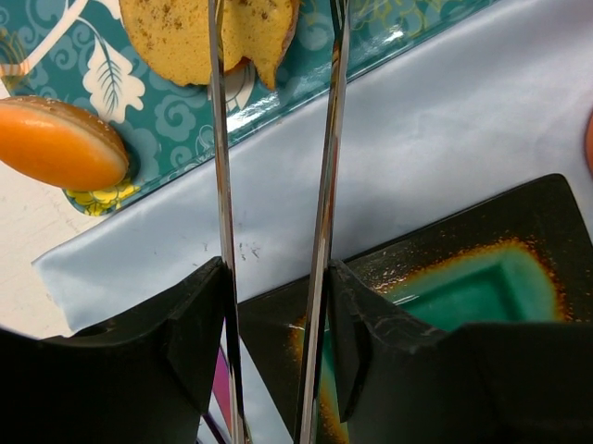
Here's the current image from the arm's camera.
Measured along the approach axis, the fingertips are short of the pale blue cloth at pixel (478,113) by 4.0 inches.
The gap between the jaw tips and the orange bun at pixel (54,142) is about 6.2 inches.
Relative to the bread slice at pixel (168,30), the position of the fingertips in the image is lower.
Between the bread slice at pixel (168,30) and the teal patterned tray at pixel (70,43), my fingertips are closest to the bread slice.
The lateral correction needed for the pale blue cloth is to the right.
